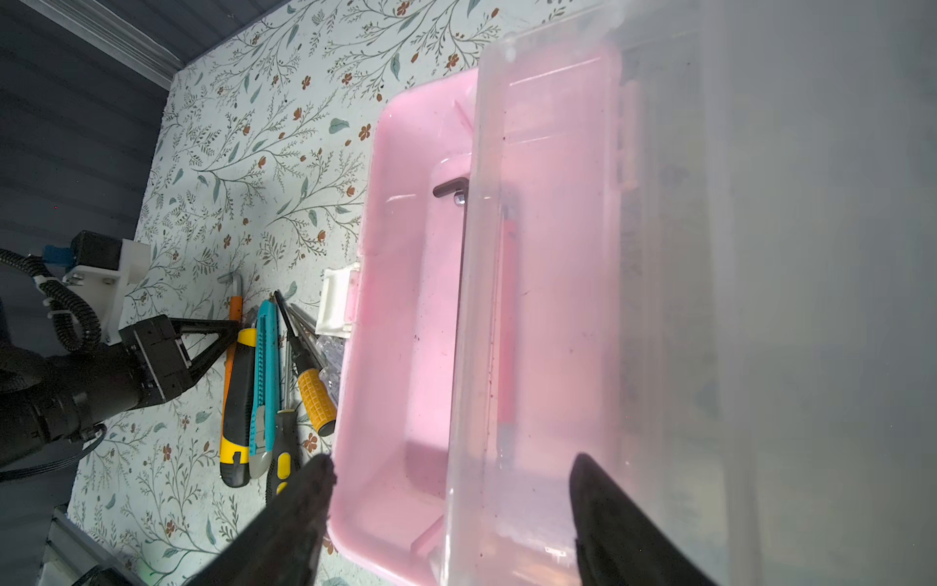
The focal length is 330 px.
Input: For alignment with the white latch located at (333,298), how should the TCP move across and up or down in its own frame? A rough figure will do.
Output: 9cm to the left / 3cm down
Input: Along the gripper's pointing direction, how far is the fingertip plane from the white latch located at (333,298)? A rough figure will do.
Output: 16cm
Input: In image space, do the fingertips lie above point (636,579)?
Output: yes
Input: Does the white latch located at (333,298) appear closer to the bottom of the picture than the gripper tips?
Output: no
